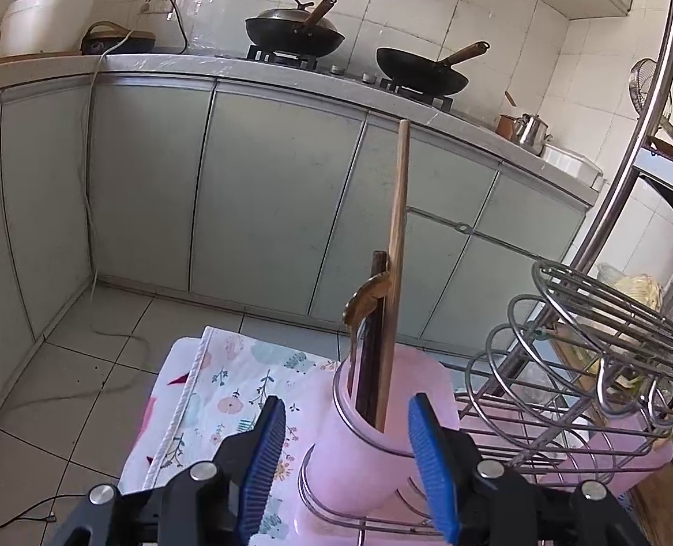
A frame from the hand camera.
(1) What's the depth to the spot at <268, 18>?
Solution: 85.4 cm.
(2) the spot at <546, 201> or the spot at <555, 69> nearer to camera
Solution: The spot at <546, 201>.
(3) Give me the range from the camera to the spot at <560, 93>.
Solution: 112.6 cm.
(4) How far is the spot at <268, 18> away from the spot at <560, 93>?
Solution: 115.1 cm.
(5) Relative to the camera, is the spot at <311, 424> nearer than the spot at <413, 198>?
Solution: Yes.
